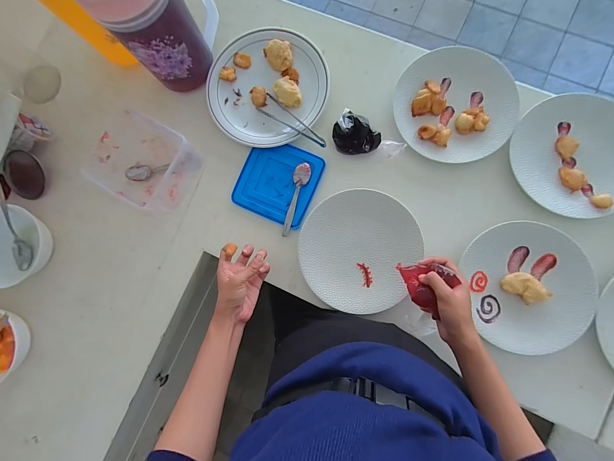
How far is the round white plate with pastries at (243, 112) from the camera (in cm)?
52.9
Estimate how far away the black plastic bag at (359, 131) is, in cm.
49.6
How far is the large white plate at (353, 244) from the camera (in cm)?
48.9
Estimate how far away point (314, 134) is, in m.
0.50
